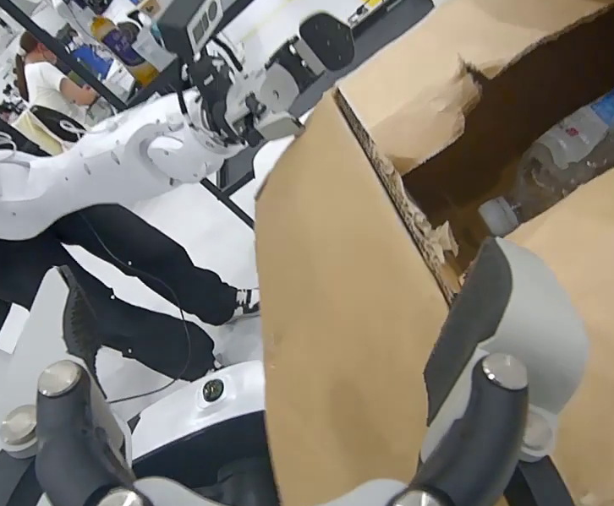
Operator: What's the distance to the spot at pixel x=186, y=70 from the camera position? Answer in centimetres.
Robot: Depth: 38.7 centimetres.
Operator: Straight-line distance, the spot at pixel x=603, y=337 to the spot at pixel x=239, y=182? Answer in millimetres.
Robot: Estimated: 953 millimetres.
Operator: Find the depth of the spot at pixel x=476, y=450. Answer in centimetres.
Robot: About 6.7 centimetres.
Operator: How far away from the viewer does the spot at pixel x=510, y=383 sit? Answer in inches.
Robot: About 2.9 inches.
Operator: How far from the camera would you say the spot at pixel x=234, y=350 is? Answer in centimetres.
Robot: Close to 132.4 centimetres.
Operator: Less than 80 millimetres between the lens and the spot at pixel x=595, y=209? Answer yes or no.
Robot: No.
